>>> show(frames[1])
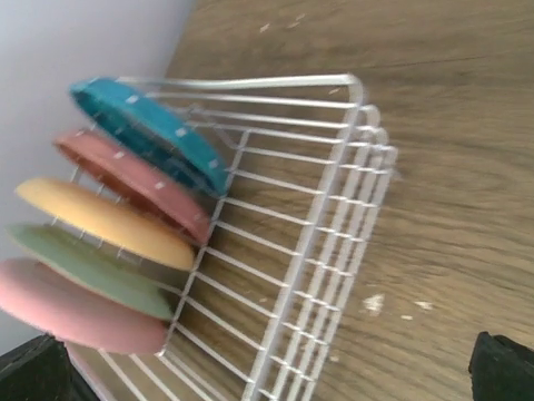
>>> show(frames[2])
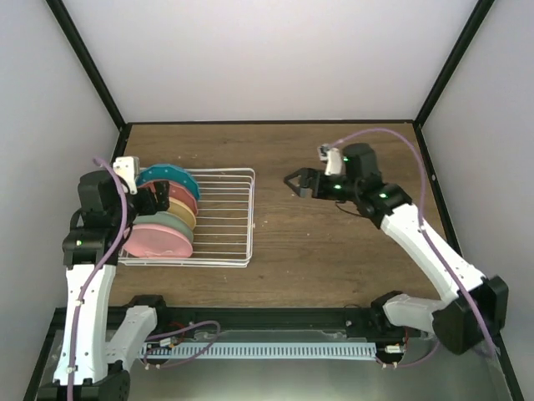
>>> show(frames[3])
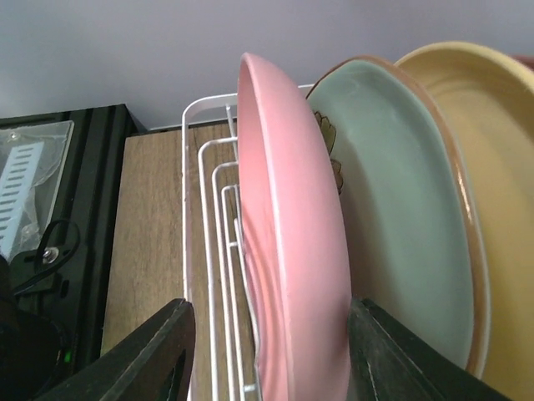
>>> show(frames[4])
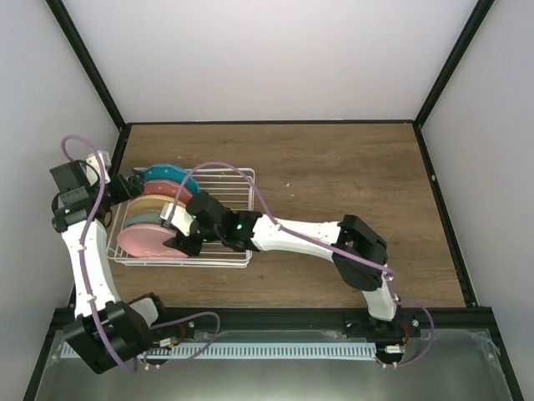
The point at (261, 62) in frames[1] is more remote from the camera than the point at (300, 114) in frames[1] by 0.075 meters.
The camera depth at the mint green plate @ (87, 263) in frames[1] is 0.390 meters.
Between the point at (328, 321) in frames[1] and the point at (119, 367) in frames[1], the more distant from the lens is the point at (119, 367) in frames[1].
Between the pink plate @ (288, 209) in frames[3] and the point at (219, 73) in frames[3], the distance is 0.364 meters.
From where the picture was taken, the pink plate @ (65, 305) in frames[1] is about 0.380 meters away.
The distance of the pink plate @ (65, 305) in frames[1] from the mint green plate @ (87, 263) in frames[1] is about 0.041 meters.
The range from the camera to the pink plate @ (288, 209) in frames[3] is 0.095 meters.
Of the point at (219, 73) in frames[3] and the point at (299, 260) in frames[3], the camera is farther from the point at (219, 73) in frames[3].
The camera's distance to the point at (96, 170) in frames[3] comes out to 0.366 meters.
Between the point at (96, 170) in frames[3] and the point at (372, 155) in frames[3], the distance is 0.321 meters.
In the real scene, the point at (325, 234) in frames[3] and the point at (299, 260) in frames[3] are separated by 0.014 meters, point to point.
